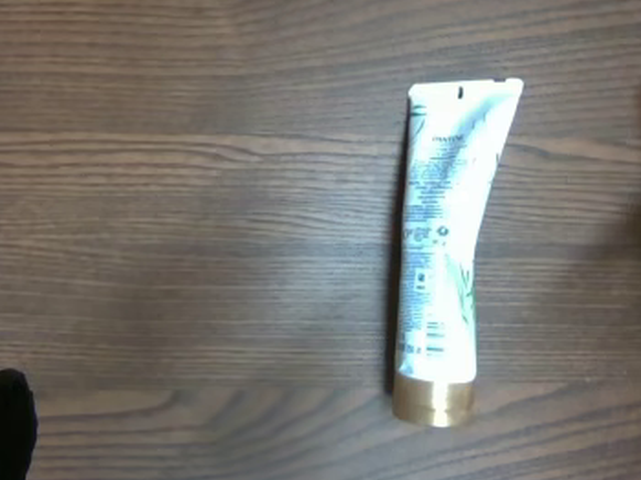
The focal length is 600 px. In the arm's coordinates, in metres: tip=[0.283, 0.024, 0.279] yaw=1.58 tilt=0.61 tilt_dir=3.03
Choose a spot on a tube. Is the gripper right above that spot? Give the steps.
Tube: at (462, 110)
Spot straight below the gripper: (293, 315)
Offset right in the image ≈ 0.101 m
Offset up in the image ≈ 0.129 m
Image right, in the arm's axes = (cos(yaw), sin(yaw)) = (cos(1.58), sin(1.58)) = (-0.009, 1.000)
Image up, in the arm's axes = (-sin(yaw), cos(yaw)) = (-1.000, -0.009)
Move = offset right × image right + offset up × image up = 0.101 × (-0.009, 1.000) + 0.129 × (-1.000, -0.009) = (-0.130, 0.100) m
Goal = tip + move = (0.283, 0.024) + (-0.130, 0.100) = (0.153, 0.124) m
Distance to move = √((-0.130)² + 0.100²) = 0.164 m
Lined up (within 0.02 m)? 0.164 ≥ 0.02, so no
